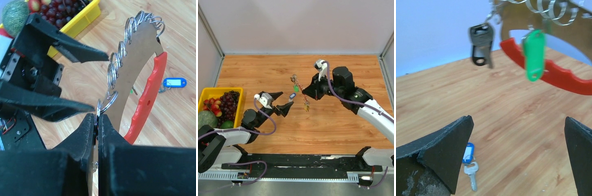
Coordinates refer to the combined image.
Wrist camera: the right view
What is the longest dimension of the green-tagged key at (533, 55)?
It comes to about 4.4 cm.
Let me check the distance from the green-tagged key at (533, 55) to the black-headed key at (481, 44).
I'd say 5.7 cm.
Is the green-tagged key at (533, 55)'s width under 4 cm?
yes
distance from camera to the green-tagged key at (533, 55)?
Maybe 14.9 cm.
